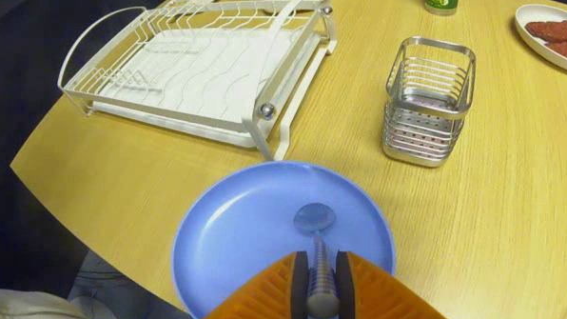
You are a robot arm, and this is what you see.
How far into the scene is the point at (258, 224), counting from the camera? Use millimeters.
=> 273 millimeters
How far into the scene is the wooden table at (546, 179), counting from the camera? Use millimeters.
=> 230 millimeters
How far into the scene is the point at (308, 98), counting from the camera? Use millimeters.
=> 378 millimeters
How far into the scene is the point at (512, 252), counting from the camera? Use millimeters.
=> 205 millimeters
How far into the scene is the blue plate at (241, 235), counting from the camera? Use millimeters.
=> 270 millimeters
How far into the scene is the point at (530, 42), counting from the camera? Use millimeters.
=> 325 millimeters
